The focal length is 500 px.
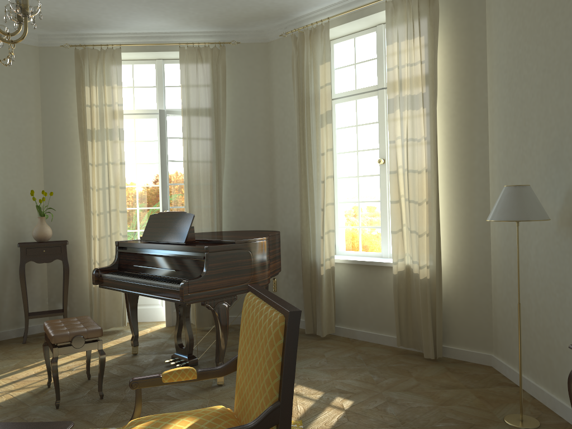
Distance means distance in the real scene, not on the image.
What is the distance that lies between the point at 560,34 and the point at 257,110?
3629 millimetres

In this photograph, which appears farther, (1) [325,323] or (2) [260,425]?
(1) [325,323]

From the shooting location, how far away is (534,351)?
3657mm

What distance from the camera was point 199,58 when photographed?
19.5ft

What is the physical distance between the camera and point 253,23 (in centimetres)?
578

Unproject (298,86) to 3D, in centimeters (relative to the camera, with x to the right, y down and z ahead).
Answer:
(14, -143, 555)

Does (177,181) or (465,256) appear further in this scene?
(177,181)

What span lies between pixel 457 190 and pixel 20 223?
493 cm

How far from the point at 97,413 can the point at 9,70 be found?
4282 millimetres

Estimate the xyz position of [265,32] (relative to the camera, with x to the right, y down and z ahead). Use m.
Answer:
(-0.25, -2.22, 6.04)

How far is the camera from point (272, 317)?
186 centimetres

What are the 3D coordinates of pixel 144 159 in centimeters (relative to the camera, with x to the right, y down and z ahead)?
(-184, -71, 643)

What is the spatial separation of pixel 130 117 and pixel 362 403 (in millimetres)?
4610

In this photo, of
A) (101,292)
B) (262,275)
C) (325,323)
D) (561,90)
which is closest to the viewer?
(561,90)

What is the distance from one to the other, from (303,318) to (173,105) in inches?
125

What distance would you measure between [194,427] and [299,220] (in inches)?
146

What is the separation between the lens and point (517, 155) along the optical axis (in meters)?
3.83

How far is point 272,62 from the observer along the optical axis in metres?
6.09

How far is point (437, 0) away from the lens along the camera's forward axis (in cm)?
441

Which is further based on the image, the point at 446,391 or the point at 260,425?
the point at 446,391

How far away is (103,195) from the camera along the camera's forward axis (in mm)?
5927

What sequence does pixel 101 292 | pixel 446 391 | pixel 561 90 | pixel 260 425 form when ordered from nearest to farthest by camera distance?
pixel 260 425, pixel 561 90, pixel 446 391, pixel 101 292

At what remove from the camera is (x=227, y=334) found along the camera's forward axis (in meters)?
4.05
